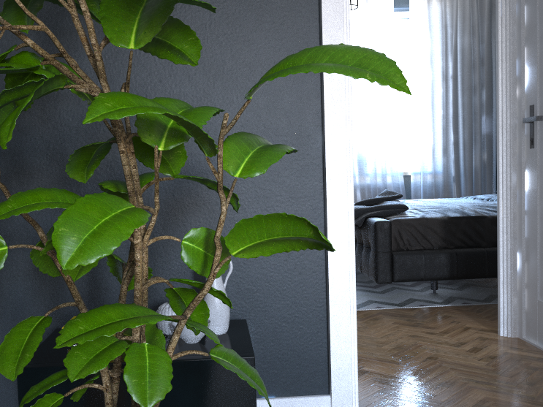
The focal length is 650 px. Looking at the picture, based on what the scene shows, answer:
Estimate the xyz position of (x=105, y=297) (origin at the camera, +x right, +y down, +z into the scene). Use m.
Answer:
(-0.59, 0.33, 2.27)

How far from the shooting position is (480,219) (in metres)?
4.30

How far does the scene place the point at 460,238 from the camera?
14.0 ft

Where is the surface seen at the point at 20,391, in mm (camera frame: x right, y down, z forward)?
(-684, 511, 1734)

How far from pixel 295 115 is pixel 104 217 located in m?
1.36

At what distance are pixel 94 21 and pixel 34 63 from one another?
1069mm

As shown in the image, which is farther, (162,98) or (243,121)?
(243,121)

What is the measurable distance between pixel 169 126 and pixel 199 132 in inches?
5.4

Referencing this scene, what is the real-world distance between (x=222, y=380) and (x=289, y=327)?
1.93 ft

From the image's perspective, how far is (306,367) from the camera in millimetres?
2346

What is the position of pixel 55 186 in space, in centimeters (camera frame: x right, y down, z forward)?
(-75, -6, 223)

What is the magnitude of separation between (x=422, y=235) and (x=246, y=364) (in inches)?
125

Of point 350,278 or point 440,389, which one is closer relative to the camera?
point 350,278

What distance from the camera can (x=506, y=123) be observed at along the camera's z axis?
131 inches

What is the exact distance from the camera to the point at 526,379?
2.70 m

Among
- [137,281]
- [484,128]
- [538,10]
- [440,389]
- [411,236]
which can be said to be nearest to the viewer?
[137,281]

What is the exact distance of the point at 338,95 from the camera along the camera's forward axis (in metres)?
2.27

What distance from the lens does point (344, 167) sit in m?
2.29

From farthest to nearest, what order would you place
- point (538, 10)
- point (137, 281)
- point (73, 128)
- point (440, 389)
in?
point (538, 10) > point (440, 389) > point (73, 128) > point (137, 281)

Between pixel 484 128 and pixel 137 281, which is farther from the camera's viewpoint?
pixel 484 128

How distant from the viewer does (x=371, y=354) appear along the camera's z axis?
312cm

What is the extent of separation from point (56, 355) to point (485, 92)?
20.1ft

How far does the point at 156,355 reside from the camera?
1.13 metres
